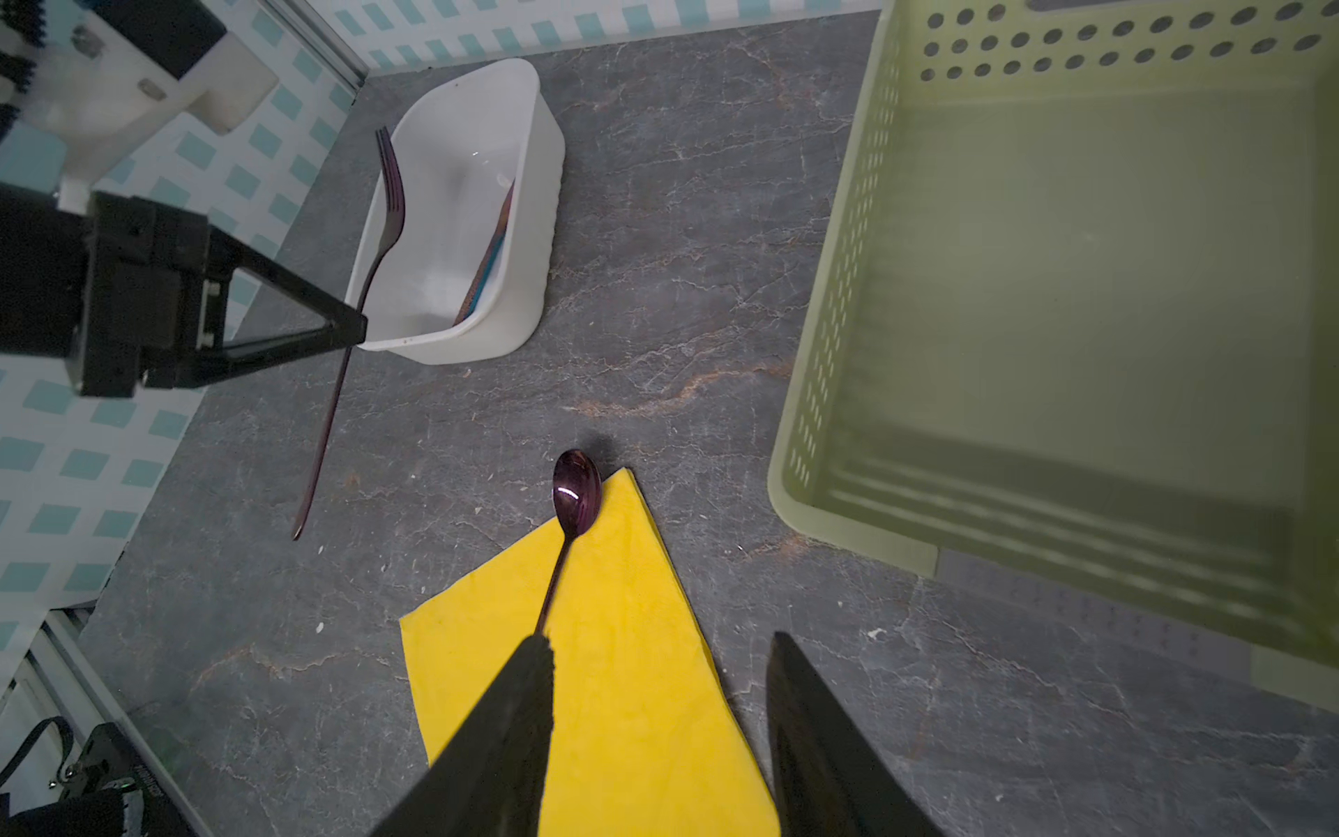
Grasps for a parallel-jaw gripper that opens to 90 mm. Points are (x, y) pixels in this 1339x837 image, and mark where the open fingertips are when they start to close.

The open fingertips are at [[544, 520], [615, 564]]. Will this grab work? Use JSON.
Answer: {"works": false, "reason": "slips"}

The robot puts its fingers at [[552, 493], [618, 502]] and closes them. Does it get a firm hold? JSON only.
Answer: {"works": true}

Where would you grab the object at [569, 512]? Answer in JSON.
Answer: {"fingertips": [[547, 486], [624, 499]]}

